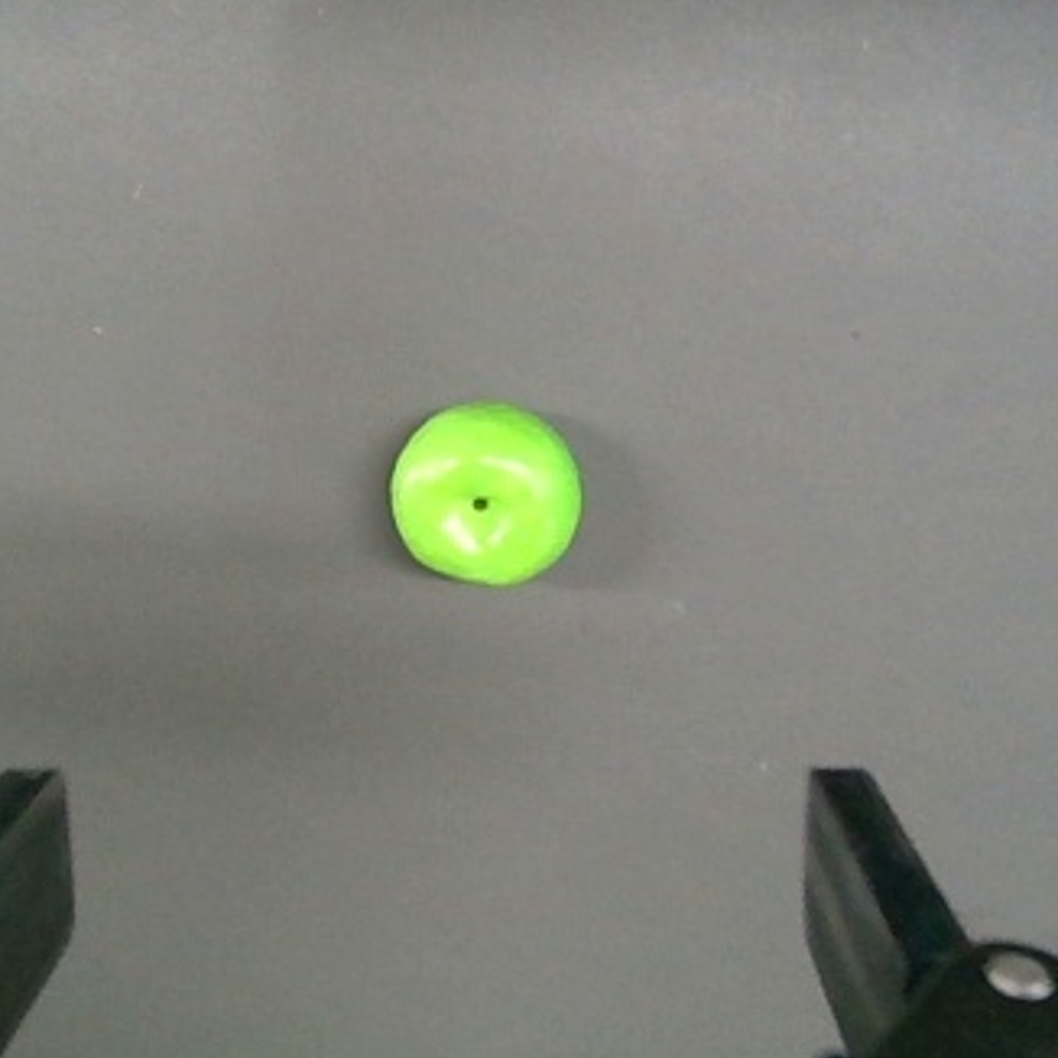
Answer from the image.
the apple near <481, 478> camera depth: 0.514 m
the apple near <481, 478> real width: 0.078 m
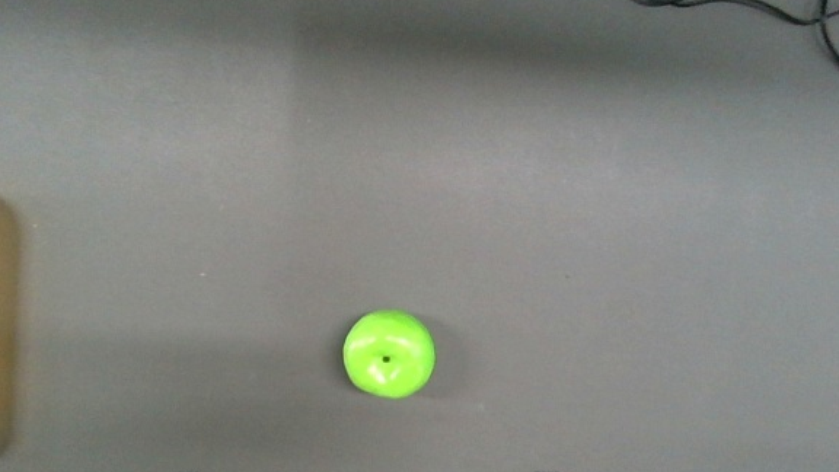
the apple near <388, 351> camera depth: 0.477 m
